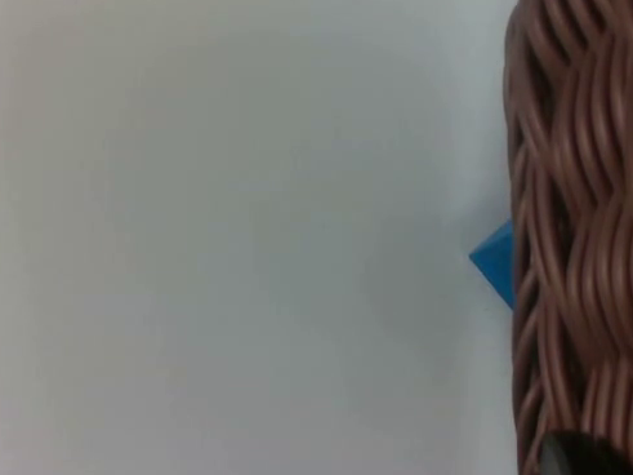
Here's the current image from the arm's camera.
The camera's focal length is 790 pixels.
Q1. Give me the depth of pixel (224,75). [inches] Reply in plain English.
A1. The camera sees pixel (224,75) at a depth of 16.1 inches.

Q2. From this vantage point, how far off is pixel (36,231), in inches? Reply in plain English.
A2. The depth of pixel (36,231) is 14.2 inches.

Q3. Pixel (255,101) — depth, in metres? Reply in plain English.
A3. From where the picture was taken, pixel (255,101) is about 0.410 metres away.

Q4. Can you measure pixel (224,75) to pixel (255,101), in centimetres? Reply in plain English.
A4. The vector from pixel (224,75) to pixel (255,101) has a length of 2.0 centimetres.

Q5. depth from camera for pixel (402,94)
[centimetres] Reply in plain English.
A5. The estimated depth of pixel (402,94) from the camera is 43.7 centimetres.

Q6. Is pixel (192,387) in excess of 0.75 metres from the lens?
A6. no

